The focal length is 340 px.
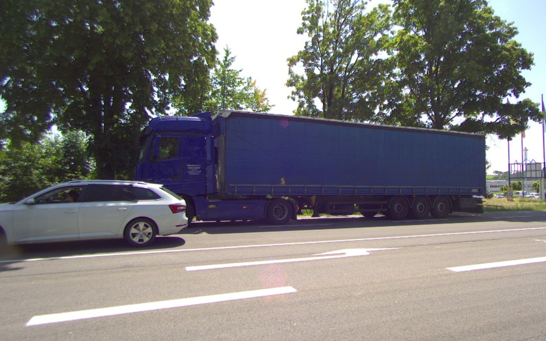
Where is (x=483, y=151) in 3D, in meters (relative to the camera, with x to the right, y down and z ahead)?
(10.86, -0.93, 17.22)

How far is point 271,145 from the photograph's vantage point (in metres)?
12.8

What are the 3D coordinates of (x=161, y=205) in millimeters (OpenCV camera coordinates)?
(-2590, 784, 8023)

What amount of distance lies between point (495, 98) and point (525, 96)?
561 centimetres

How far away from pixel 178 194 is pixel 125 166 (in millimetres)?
10540

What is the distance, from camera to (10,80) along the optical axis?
14.4m

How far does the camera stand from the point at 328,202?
583 inches

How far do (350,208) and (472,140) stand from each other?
7.92 meters

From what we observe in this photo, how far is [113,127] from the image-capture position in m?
16.1

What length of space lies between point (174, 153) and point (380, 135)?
8.61 metres

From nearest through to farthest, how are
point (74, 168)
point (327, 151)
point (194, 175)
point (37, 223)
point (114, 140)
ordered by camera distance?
point (37, 223), point (194, 175), point (327, 151), point (114, 140), point (74, 168)

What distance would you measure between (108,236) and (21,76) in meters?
11.1

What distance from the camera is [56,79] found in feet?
49.2

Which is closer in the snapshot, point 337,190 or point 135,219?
point 135,219

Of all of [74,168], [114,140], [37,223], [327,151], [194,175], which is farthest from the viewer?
[74,168]

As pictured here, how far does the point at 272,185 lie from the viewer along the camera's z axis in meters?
12.7

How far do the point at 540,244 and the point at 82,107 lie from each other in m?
17.3

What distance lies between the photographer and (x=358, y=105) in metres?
23.6

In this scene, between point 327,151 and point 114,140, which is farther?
point 114,140

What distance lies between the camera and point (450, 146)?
53.5ft

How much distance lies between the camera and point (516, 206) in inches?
952

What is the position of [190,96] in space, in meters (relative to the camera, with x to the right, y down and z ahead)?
(-4.38, -3.80, 18.42)
